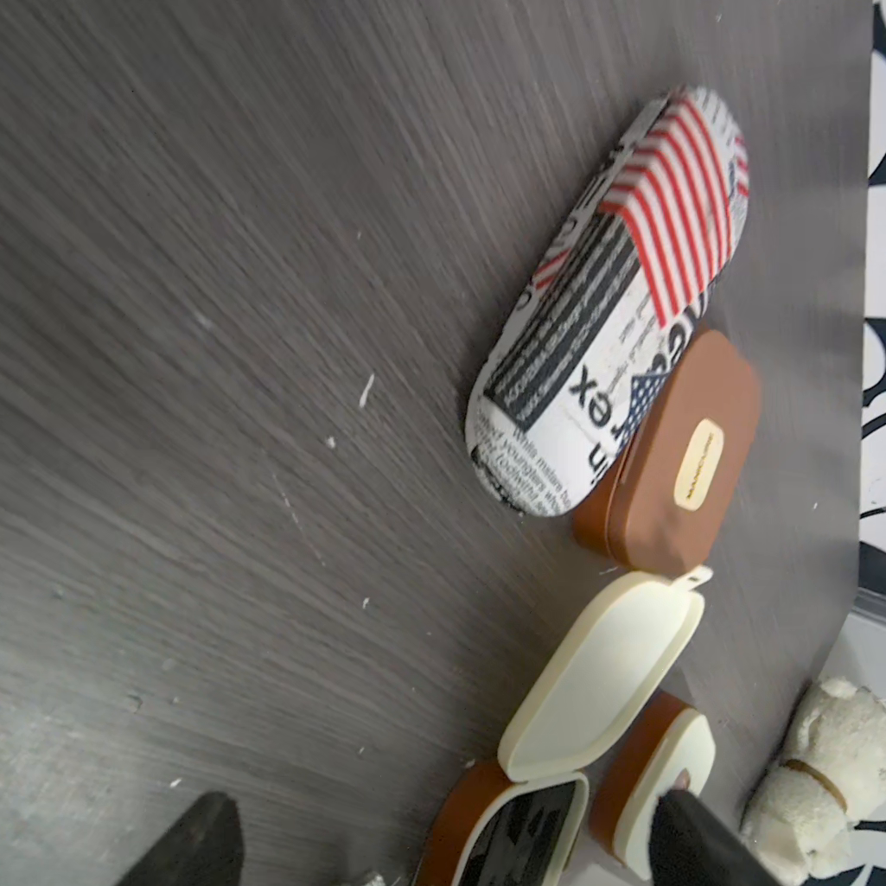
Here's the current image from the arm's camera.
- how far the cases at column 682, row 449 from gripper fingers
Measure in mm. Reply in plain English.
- Estimated at 217 mm.
